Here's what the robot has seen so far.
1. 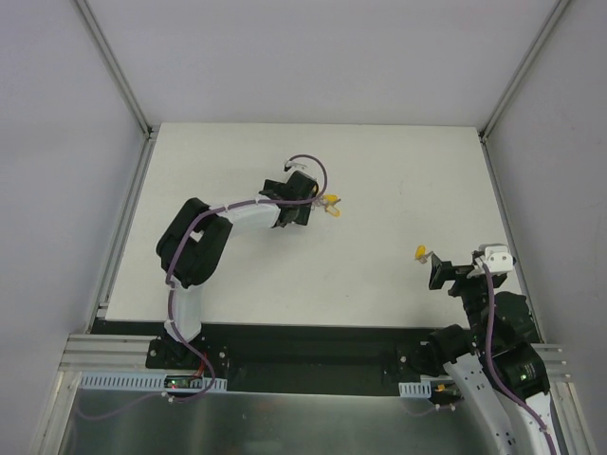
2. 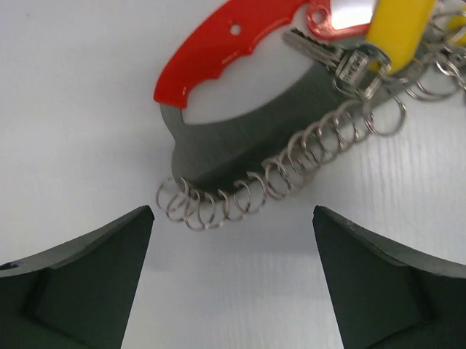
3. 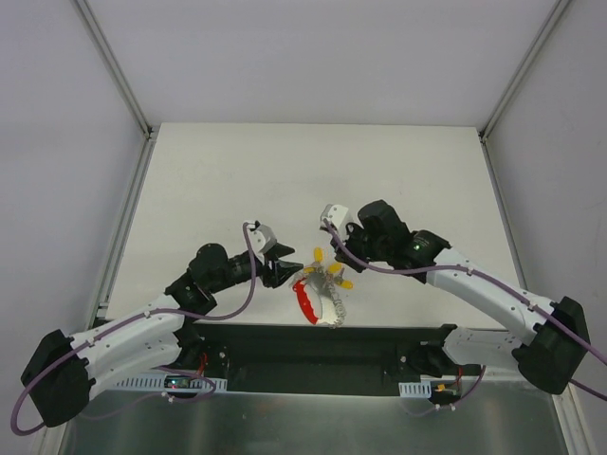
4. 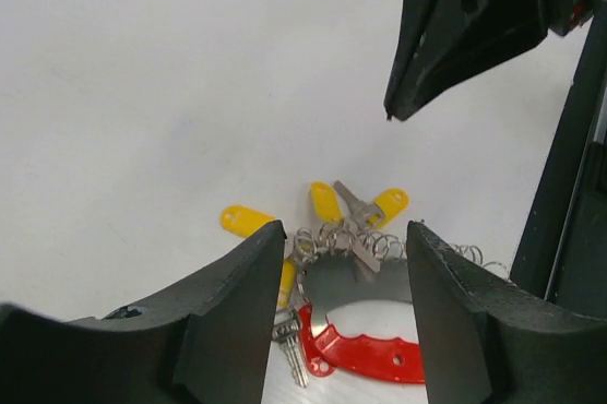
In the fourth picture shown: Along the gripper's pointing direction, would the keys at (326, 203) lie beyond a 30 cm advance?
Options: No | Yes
No

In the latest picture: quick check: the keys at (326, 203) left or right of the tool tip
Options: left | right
left

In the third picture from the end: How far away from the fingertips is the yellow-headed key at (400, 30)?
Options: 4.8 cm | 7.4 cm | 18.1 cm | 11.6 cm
11.6 cm

